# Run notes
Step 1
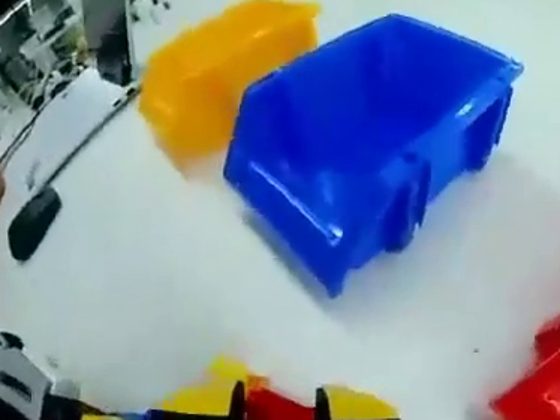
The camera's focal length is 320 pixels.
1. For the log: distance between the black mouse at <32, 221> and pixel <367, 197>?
366 mm.
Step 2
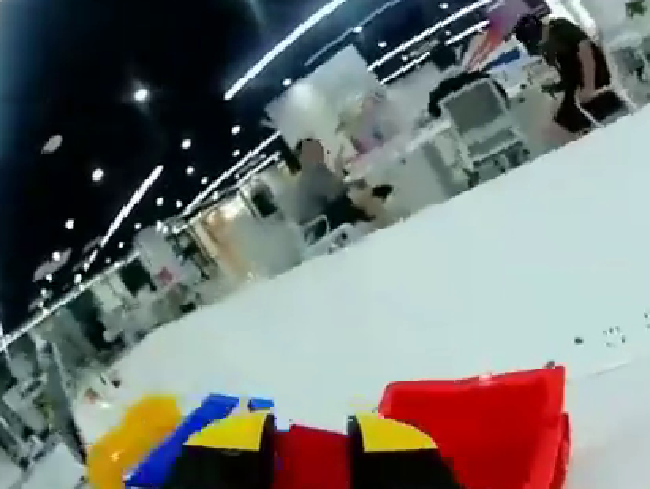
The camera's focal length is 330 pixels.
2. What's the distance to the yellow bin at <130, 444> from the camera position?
283 mm.
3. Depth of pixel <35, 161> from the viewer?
2207 mm.
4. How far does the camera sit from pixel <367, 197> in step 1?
127 mm.
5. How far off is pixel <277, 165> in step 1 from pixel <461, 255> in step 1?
125 mm.
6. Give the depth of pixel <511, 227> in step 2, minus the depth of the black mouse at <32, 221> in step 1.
164 mm.
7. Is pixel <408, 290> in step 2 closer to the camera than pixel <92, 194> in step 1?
No.
